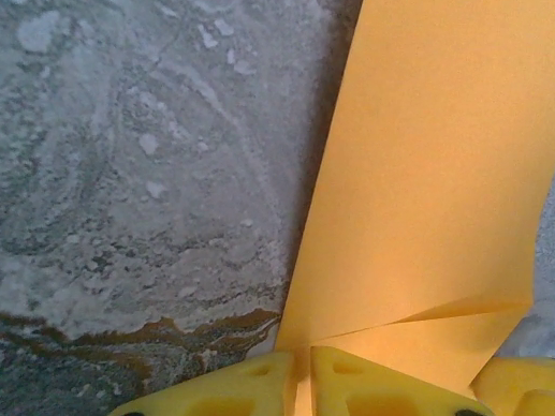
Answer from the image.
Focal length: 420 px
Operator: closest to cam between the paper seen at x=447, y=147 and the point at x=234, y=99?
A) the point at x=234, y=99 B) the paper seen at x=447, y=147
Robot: A) the point at x=234, y=99
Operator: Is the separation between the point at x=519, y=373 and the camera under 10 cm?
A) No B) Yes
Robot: A) No
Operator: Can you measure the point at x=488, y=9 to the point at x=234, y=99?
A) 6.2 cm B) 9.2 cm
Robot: A) 6.2 cm
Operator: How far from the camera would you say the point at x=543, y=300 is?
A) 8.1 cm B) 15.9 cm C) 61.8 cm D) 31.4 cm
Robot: B) 15.9 cm
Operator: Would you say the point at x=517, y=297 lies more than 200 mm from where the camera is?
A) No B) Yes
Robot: A) No
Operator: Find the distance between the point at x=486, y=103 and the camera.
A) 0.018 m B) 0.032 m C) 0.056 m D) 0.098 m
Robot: D) 0.098 m
